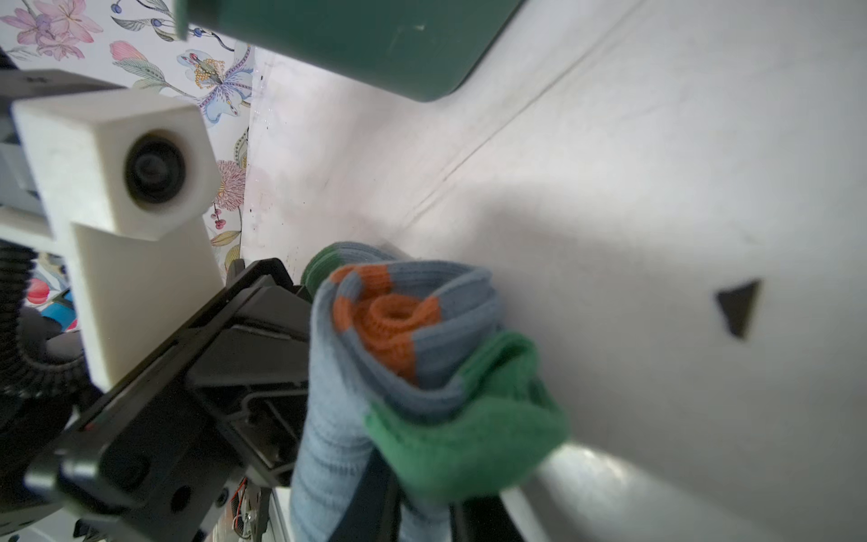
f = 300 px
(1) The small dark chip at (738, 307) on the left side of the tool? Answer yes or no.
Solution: No
